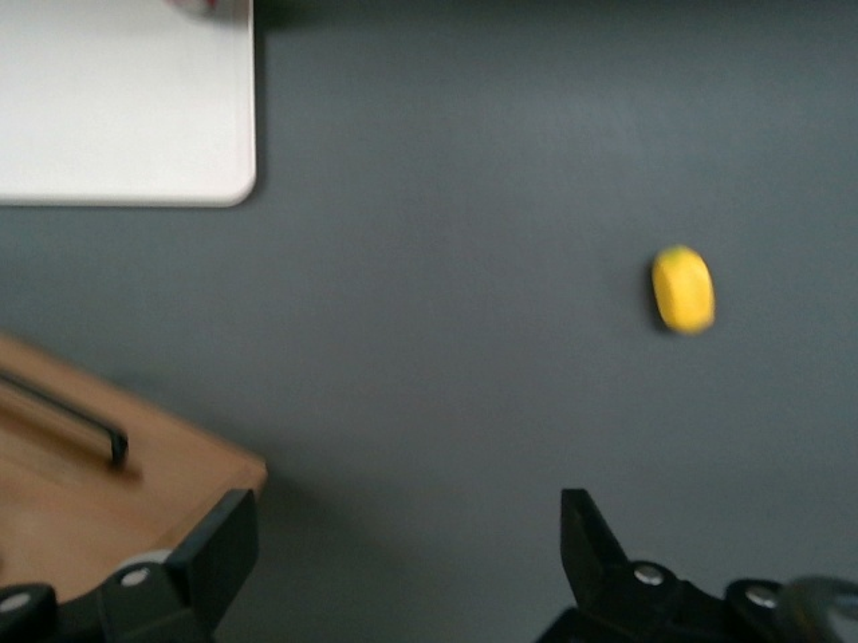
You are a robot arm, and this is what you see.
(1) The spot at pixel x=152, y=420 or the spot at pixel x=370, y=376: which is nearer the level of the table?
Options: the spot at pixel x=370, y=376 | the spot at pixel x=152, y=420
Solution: the spot at pixel x=370, y=376
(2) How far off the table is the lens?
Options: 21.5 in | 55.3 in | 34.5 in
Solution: 21.5 in
